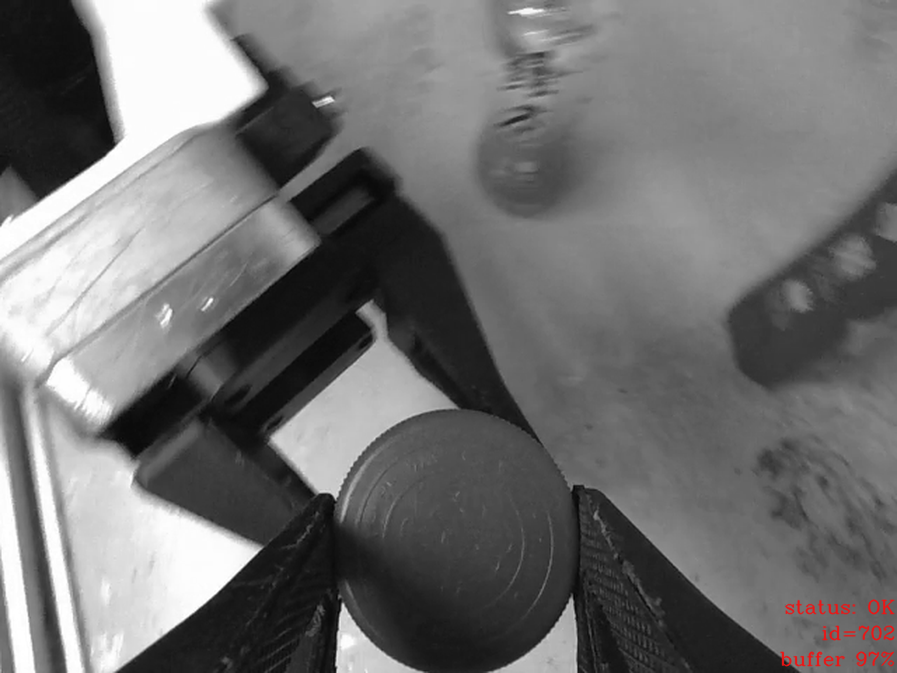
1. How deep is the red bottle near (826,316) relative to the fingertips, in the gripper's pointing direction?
162 mm
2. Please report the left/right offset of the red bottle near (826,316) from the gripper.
right 173 mm
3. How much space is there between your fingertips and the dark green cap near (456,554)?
14 mm
